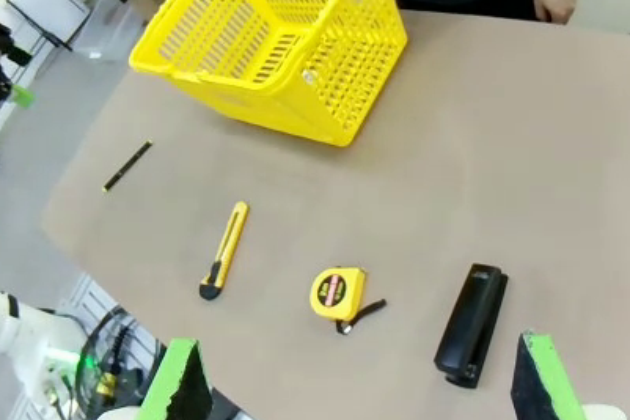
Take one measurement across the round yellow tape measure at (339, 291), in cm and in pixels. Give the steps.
True size ≈ 7.0 cm
Edge pixels: (324, 270), (359, 319)
Size in the image = √((359 - 324)² + (319 - 270)²) = 60 px
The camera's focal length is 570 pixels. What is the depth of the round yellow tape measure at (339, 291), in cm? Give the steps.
Depth = focal length × true size / size in the image = 570 × 7.0 / 60 = 66.5 cm
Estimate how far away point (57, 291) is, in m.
2.451
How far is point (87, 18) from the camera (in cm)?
364.2
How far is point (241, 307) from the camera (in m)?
0.716
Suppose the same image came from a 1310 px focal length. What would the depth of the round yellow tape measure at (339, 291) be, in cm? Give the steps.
Depth = focal length × true size / size in the image = 1310 × 7.0 / 60 = 152.8 cm
